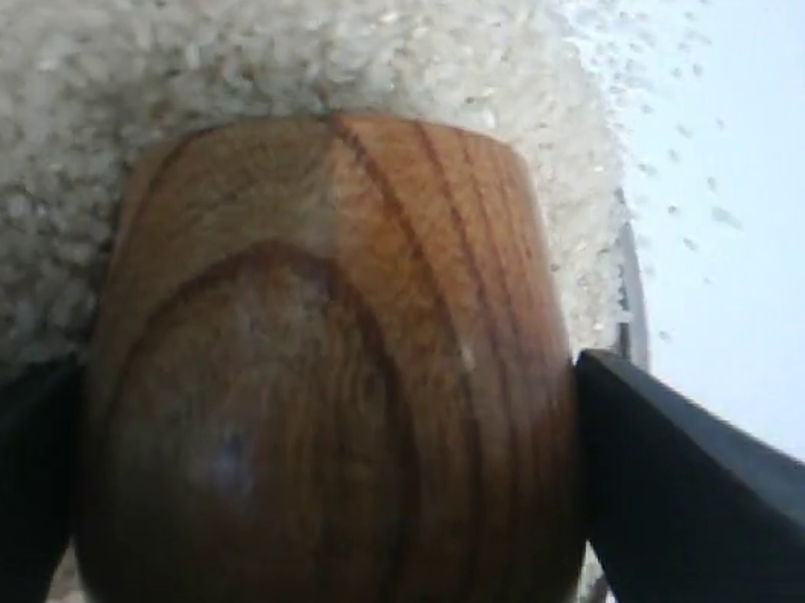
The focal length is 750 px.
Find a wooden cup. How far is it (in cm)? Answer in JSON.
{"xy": [334, 382], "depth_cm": 8.0}
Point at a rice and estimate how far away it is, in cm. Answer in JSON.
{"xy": [61, 92], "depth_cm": 10.8}
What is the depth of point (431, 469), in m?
0.08
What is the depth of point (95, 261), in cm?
11.1
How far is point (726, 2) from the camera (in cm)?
27.7
